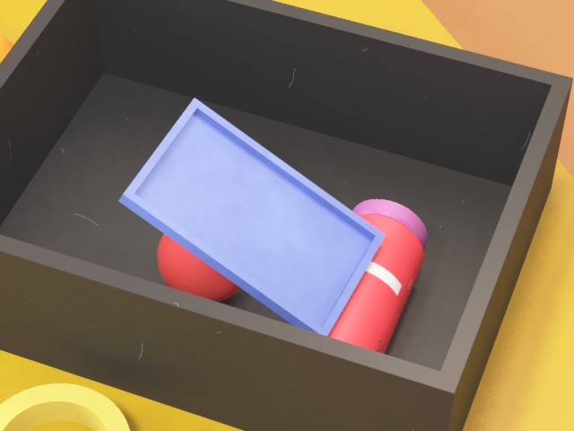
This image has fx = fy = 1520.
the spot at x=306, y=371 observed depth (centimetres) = 98
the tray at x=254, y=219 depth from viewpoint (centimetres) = 105
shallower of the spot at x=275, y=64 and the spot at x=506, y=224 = spot at x=506, y=224
